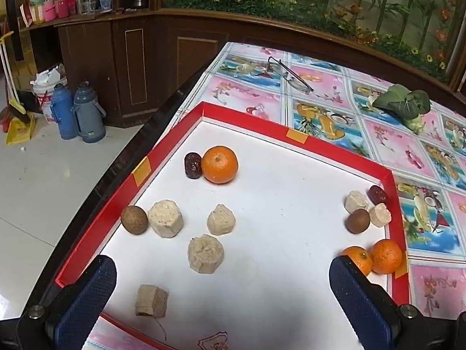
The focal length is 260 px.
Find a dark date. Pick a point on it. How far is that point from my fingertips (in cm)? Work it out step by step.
Where the fingertips would meet: at (222, 249), depth: about 13.1 cm
Dark date: at (192, 165), depth: about 23.5 cm
Ahead = object depth - fingertip depth = 23.5 - 13.1 = 10.4 cm
Right of the fingertips: about -2.8 cm
Down from the fingertips: about -5.1 cm
Distance = sqrt(ahead^2 + right^2 + down^2) = sqrt(10.4^2 + (-2.8)^2 + (-5.1)^2) = 11.9 cm
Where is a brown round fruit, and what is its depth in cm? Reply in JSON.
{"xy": [134, 219], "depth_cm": 18.2}
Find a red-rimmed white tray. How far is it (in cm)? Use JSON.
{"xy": [397, 234], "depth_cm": 20.6}
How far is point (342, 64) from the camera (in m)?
1.071
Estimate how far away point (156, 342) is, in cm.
13.7
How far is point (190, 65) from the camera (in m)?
1.260
